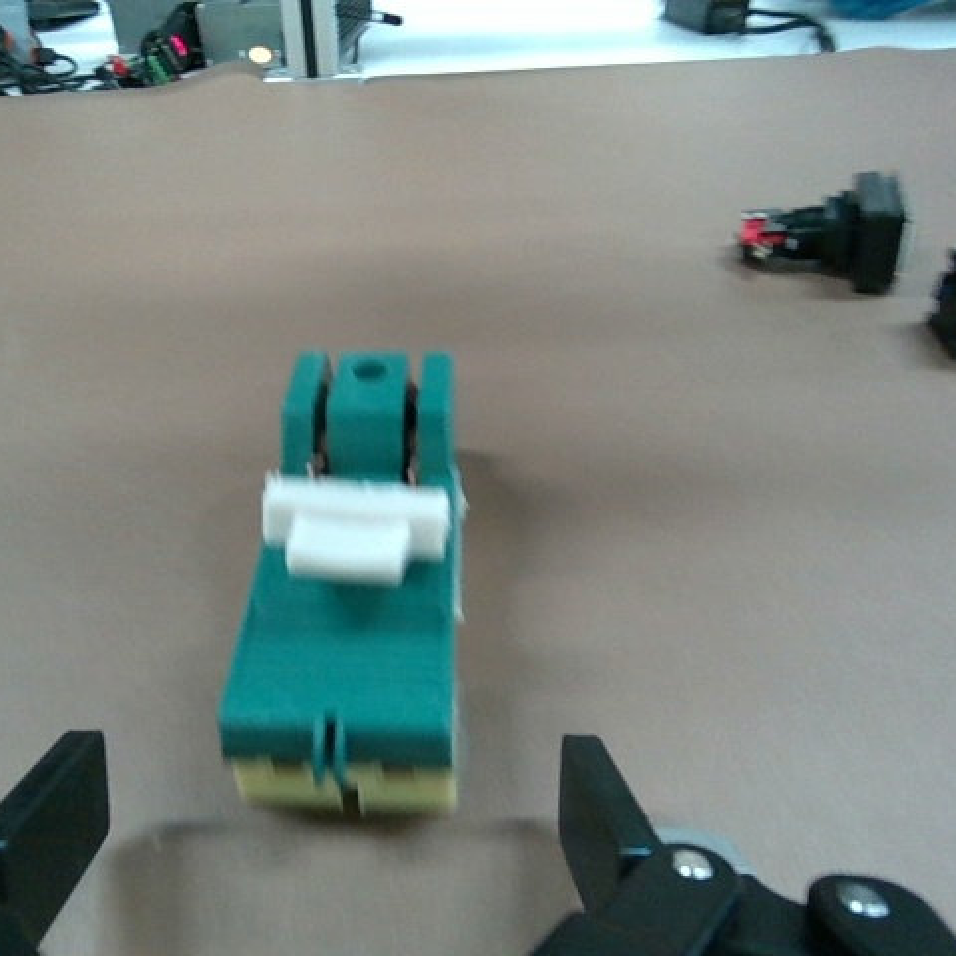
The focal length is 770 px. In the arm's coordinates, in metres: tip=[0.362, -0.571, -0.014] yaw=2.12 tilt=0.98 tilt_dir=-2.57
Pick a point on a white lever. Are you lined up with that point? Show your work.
White lever: pixel (353, 528)
Spot straight below the gripper: (332, 778)
Gap right in the image ≈ 0.007 m
Gap up in the image ≈ 0.029 m
Image right, in the arm's axes = (cos(yaw), sin(yaw)) = (cos(2.12), sin(2.12)) = (-0.522, 0.853)
Image up, in the arm's axes = (-sin(yaw), cos(yaw)) = (-0.853, -0.522)
Move = gap right × image right + gap up × image up = 0.007 × (-0.522, 0.853) + 0.029 × (-0.853, -0.522) = (-0.028, -0.009) m
New position = tip + move = (0.362, -0.571) + (-0.028, -0.009) = (0.334, -0.580) m
Distance to move = √((-0.028)² + (-0.009)²) = 0.029 m
Lined up (within 0.02 m)? 0.029 ≥ 0.02, so no
